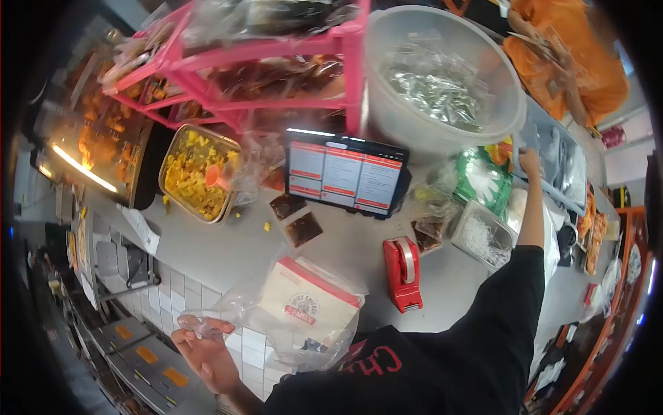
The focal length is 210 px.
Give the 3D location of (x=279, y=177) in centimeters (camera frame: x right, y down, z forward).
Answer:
(-13.8, -6.2, 50.1)

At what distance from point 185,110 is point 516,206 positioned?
3.251 ft

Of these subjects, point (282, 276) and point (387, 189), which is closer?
point (282, 276)

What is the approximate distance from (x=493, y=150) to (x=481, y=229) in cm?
18.9

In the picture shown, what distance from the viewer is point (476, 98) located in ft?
1.157

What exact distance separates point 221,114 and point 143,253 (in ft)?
5.678

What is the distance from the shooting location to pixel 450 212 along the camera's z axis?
424 millimetres

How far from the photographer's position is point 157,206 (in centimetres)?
52.2

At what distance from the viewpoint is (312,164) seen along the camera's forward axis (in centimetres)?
44.1

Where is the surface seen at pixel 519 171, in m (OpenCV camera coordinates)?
(0.449, -0.078, 0.375)

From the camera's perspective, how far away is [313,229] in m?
0.491

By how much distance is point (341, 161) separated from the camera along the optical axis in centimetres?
42.4

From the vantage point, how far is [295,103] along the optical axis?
304 millimetres

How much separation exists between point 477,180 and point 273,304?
518 millimetres

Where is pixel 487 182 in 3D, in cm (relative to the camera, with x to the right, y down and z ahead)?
(35.6, -4.8, 41.0)

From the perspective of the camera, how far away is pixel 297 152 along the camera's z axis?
0.434 metres

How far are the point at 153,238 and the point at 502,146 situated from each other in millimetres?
1058

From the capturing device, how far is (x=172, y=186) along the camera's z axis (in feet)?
1.548

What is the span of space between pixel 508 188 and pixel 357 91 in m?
0.440
